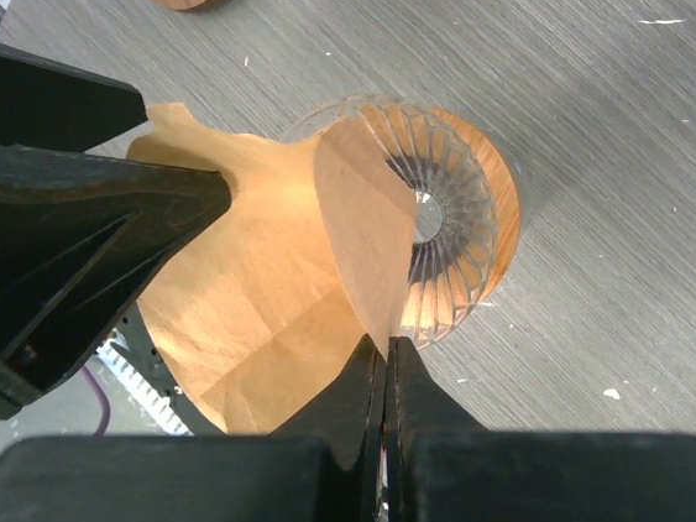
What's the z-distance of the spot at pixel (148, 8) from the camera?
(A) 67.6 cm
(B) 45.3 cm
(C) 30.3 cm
B
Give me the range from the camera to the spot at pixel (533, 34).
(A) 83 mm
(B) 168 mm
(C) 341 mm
C
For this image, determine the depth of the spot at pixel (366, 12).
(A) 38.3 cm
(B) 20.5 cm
A
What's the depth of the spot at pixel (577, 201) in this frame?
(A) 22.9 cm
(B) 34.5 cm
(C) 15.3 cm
B
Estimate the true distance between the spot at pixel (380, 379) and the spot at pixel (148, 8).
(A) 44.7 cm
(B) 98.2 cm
A
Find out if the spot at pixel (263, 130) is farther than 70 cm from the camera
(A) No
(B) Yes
A
